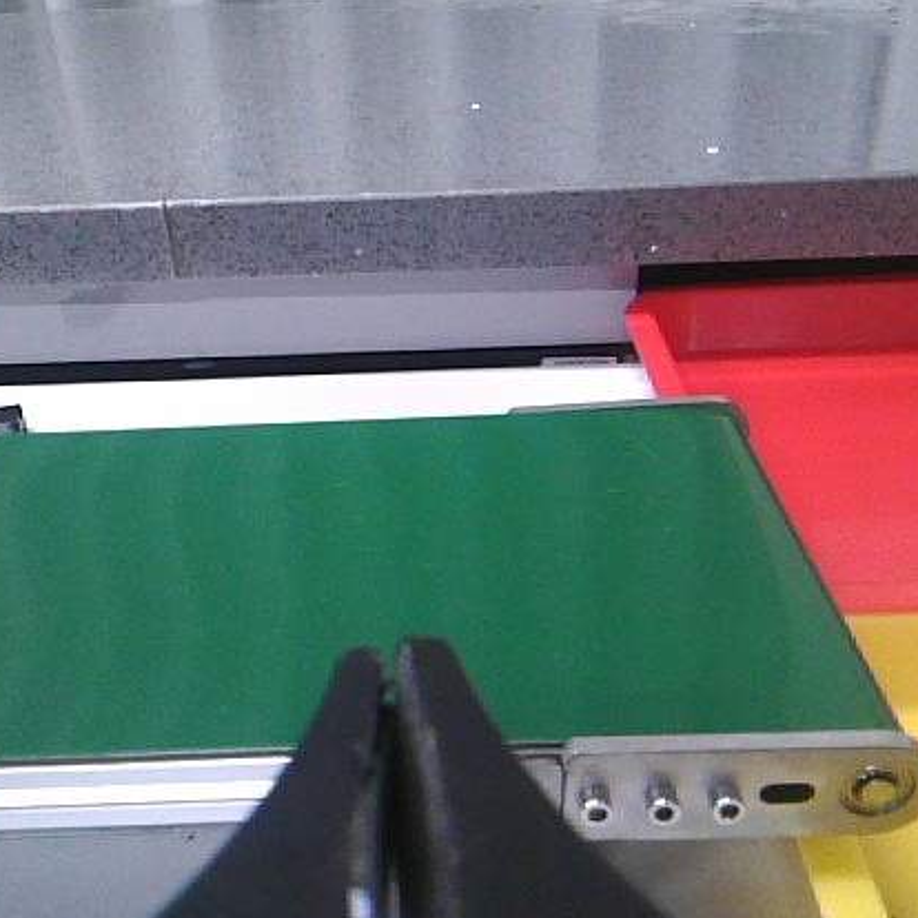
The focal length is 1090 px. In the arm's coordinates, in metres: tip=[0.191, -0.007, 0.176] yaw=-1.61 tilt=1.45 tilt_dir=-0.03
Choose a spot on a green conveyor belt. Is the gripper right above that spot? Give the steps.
Green conveyor belt: at (116, 590)
Going straight down, the gripper lands: below the image
Gap right in the image ≈ -0.088 m
Gap up in the image ≈ 0.156 m
Image right, in the arm's axes = (cos(yaw), sin(yaw)) = (cos(-1.61), sin(-1.61)) = (-0.039, -0.999)
Image up, in the arm's axes = (-sin(yaw), cos(yaw)) = (0.999, -0.039)
Move = gap right × image right + gap up × image up = -0.088 × (-0.039, -0.999) + 0.156 × (0.999, -0.039) = (0.159, 0.082) m
New position = tip + move = (0.191, -0.007) + (0.159, 0.082) = (0.350, 0.075) m
Length of the move = √(0.159² + 0.082²) = 0.179 m
Lined up (within 0.02 m)? 0.179 ≥ 0.02, so no
